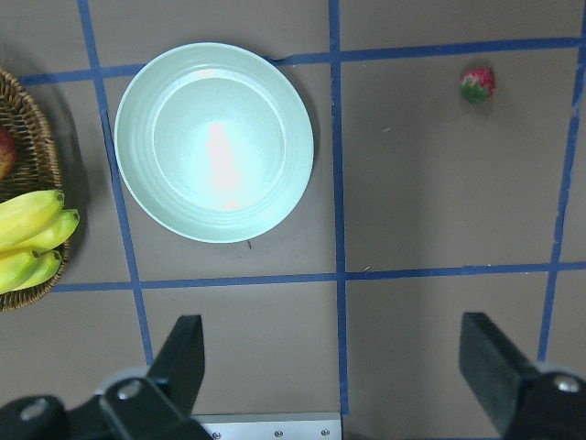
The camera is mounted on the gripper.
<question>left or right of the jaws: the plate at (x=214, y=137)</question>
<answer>Left.</answer>
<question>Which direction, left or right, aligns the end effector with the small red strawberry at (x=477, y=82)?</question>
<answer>Right.</answer>
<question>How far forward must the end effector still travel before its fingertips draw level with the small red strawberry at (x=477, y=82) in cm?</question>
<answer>26.6 centimetres.</answer>
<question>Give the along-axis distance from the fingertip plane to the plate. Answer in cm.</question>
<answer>29.5 centimetres.</answer>
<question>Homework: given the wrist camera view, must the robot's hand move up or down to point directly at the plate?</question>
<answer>Up.</answer>
